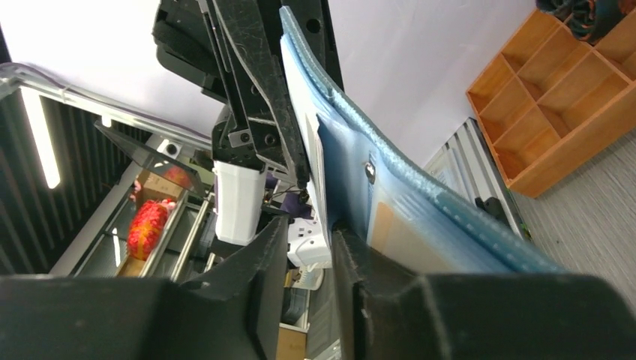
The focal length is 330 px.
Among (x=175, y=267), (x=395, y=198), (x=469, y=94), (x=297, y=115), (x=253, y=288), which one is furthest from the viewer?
(x=175, y=267)

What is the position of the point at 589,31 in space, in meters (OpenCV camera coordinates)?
(0.330, -0.183, 0.386)

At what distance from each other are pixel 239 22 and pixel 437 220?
0.132 m

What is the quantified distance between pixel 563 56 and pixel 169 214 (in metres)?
4.177

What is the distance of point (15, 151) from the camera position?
252.3 centimetres

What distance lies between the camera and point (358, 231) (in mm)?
127

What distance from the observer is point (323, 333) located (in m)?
3.186

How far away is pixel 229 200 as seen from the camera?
1.316ft

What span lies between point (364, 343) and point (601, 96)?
51.7cm

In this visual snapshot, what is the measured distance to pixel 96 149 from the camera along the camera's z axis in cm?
361.1

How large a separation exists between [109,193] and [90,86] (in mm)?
4099

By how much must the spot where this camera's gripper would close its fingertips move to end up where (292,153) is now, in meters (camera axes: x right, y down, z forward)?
(-0.007, -0.033, 0.004)

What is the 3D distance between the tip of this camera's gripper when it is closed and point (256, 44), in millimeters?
89

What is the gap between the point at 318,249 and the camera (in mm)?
469

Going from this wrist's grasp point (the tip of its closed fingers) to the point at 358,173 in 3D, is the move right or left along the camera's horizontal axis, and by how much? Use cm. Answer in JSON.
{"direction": "right", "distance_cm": 1.8}

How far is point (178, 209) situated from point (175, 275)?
32.78 inches

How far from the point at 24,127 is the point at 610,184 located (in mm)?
3431

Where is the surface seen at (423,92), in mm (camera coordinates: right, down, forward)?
(217, -181, 641)

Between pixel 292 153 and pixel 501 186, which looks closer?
pixel 292 153

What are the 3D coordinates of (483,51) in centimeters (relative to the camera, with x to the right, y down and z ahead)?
(30.2, -23.7, 57.3)

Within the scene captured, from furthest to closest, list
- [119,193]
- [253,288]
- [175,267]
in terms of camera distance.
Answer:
[119,193]
[175,267]
[253,288]

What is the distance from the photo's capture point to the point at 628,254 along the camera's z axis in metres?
0.331

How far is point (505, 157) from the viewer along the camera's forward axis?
1.596 ft

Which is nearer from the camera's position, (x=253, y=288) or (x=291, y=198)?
(x=253, y=288)

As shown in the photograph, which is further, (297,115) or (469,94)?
(469,94)

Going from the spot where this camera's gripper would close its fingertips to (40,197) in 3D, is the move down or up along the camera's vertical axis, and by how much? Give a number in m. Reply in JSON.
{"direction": "down", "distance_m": 0.107}

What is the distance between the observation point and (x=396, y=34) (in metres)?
0.566
